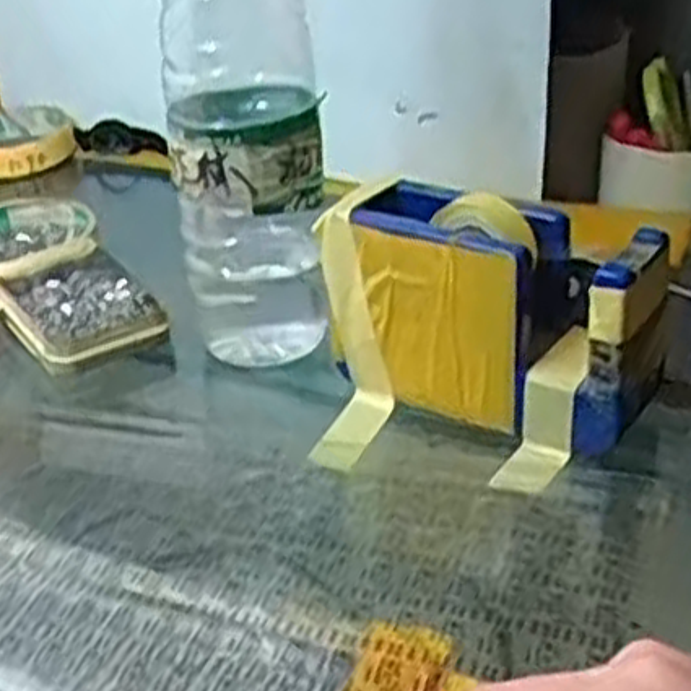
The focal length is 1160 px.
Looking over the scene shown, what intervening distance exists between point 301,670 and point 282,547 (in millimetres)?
61

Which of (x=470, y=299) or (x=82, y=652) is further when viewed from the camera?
(x=470, y=299)

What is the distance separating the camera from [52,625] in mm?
378

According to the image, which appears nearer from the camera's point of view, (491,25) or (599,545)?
(599,545)

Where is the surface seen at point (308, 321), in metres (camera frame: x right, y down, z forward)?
(-0.018, -0.012, 0.554)

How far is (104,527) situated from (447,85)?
388 mm

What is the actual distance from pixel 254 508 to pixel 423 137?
14.75 inches

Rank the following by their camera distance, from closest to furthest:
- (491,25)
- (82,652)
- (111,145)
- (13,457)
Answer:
1. (82,652)
2. (13,457)
3. (491,25)
4. (111,145)

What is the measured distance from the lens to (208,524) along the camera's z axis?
425 mm

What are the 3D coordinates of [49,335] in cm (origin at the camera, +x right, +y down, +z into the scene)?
(-14.1, -0.5, 55.2)

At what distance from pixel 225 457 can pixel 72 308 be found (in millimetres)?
158

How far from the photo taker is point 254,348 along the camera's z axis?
1.795 ft

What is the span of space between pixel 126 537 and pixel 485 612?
135 millimetres

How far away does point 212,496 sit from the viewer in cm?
44.1

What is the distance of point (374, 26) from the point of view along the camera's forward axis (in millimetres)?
741

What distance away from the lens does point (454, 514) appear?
1.374ft

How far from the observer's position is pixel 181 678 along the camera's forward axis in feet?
1.159

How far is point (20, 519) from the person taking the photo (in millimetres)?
431

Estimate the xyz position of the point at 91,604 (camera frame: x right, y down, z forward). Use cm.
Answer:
(-8.5, 8.7, 38.6)

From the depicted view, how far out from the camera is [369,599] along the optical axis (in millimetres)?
383

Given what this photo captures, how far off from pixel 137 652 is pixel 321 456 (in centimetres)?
12.8

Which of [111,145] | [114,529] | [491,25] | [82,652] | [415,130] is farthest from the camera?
[111,145]

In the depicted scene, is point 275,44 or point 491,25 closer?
point 275,44
